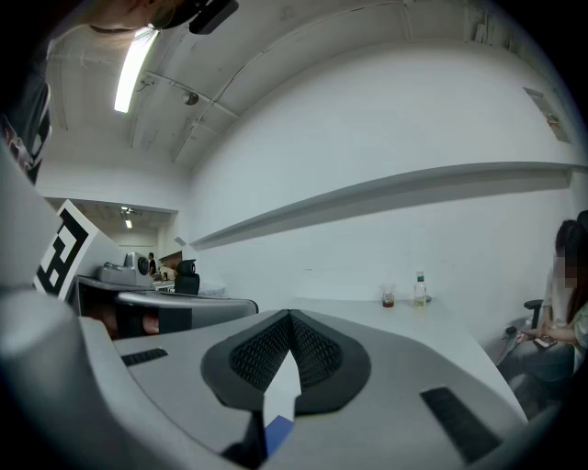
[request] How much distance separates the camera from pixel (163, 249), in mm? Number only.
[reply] 3774
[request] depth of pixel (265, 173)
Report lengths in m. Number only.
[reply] 1.138
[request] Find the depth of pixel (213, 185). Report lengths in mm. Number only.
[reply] 1657
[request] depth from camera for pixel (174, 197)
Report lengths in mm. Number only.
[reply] 2003
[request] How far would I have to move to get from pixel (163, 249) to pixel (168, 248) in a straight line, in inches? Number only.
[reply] 40.7
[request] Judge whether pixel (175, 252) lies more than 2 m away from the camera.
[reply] yes
